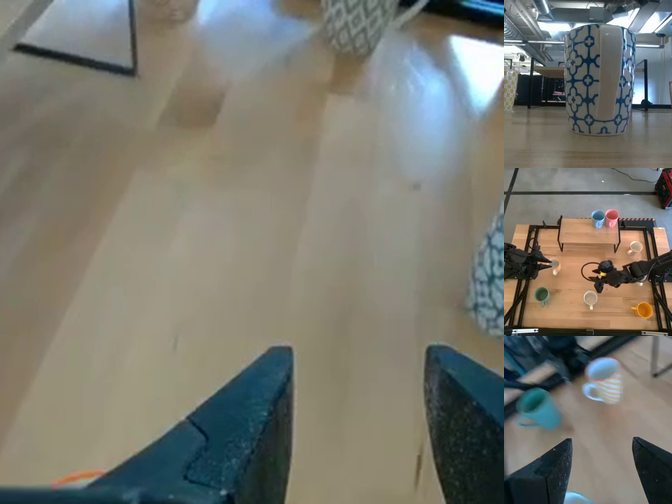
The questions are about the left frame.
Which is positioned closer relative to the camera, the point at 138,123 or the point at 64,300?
the point at 64,300

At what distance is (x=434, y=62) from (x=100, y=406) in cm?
50.4

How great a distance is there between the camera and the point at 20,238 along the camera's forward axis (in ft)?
1.413

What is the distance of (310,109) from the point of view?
1.839ft

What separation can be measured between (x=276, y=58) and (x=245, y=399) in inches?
22.46

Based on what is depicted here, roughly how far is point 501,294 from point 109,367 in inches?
10.14

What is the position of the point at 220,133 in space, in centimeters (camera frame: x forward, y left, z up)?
(52.4, 2.7, 10.4)

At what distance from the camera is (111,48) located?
0.586 meters

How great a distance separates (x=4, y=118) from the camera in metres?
0.508

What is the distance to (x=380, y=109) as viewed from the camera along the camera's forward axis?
572mm

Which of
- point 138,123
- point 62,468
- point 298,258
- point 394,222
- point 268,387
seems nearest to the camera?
point 268,387

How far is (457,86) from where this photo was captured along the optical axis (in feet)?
2.010

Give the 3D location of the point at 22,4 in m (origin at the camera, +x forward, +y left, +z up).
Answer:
(0.350, 0.131, 0.142)

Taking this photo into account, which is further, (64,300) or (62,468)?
(64,300)

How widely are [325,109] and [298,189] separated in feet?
0.379

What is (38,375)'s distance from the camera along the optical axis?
365 mm

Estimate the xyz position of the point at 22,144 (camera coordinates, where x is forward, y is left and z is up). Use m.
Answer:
(0.492, 0.184, 0.087)

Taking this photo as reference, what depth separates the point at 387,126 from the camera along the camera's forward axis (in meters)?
0.557

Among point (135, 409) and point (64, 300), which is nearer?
point (135, 409)

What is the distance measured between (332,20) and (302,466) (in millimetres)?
456

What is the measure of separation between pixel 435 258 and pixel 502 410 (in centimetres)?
39.9

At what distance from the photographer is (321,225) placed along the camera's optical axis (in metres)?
0.466

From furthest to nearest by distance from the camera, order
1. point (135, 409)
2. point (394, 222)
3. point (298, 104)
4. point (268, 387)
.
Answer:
1. point (298, 104)
2. point (394, 222)
3. point (135, 409)
4. point (268, 387)
